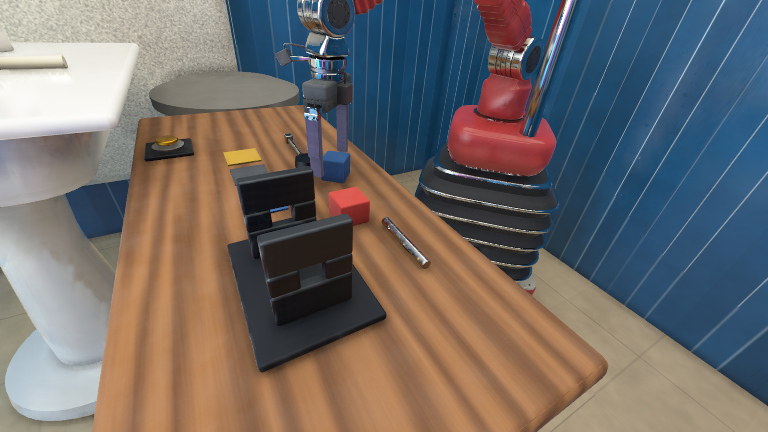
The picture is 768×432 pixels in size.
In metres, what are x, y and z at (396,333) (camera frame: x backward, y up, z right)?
(-0.396, -0.147, 0.016)

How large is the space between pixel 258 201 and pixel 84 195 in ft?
5.69

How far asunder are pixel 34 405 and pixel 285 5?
181.1cm

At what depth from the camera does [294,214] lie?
46.1 cm

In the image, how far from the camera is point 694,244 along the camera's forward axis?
1.24 metres

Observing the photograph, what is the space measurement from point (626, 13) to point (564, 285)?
47.67 inches

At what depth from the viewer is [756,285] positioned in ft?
3.67

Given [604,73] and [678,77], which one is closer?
[678,77]

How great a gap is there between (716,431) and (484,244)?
99.1cm

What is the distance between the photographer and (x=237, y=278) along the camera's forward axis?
1.437ft

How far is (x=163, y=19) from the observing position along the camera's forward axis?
1250mm

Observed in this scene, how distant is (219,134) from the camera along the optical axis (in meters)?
0.88

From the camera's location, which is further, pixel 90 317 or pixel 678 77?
pixel 678 77

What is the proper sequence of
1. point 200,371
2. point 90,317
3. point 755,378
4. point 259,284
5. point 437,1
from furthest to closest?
point 437,1 → point 755,378 → point 90,317 → point 259,284 → point 200,371

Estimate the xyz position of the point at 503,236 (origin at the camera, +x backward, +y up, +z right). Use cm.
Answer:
(-116.3, -7.5, 43.9)

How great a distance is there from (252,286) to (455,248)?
1.060 ft

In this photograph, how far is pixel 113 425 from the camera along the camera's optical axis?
0.29 metres

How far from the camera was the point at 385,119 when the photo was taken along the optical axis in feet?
7.17

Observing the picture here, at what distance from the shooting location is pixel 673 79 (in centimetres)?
117.9

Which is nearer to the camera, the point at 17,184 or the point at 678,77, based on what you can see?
the point at 17,184

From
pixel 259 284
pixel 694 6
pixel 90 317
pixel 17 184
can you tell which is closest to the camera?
pixel 259 284

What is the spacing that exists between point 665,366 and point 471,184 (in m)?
1.11

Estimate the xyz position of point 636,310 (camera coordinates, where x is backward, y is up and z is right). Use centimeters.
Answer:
(-148.3, -44.3, 118.3)
